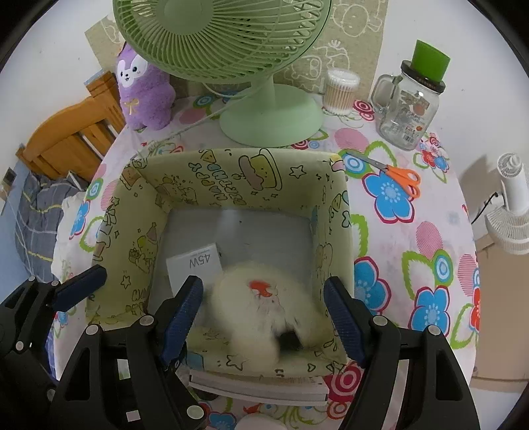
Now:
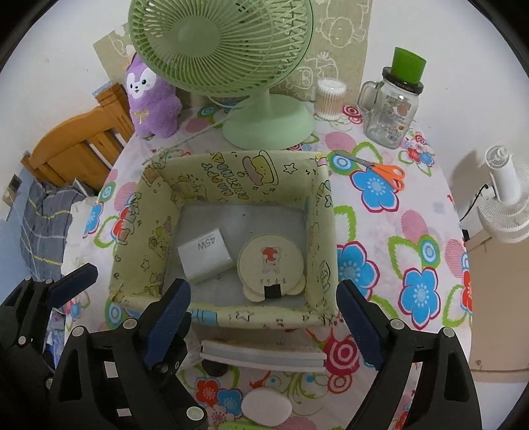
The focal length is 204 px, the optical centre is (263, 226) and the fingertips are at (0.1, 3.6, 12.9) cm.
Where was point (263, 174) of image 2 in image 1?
[263, 177]
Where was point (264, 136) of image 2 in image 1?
[267, 129]
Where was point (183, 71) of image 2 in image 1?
[170, 53]
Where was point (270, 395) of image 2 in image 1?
[265, 421]
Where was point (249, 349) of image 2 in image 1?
[243, 381]
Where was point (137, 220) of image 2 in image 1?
[114, 230]
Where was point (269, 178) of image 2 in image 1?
[271, 182]
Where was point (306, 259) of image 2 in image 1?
[313, 281]
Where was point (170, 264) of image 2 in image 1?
[157, 277]
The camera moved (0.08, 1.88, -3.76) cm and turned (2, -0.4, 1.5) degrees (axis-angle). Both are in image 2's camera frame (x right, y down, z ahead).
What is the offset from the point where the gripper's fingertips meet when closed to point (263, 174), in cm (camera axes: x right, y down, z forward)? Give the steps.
Match in image 1: (263, 177)
Lens distortion: too large to triangulate
Depth by eye ≈ 20.9 cm
Right of the camera ≈ 0.0 cm
Down from the camera ≈ -5.5 cm
From the fingertips = (right, down, depth) − fingertips = (0.0, -5.5, 20.9) − (0.1, 3.6, 12.9) = (-0.1, -9.1, 8.0) cm
If I closed now, would that point be between the fingertips? no
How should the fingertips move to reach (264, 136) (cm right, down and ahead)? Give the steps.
Match in image 1: (267, 129)
Lens distortion: small
Without the rotation = (267, 129) rotated by (-2, 0.4, -1.5) degrees = (266, 137)
Disparity in x = 266 − 264 = 2 px, too small to triangulate
Depth by eye ≈ 31.9 cm
Right of the camera ≈ 0.3 cm
Down from the camera ≈ -15.2 cm
From the fingertips = (right, down, depth) − fingertips = (0.3, -15.2, 31.9) − (0.1, 3.6, 12.9) = (0.2, -18.8, 19.0) cm
If I closed now, would that point be between the fingertips? no
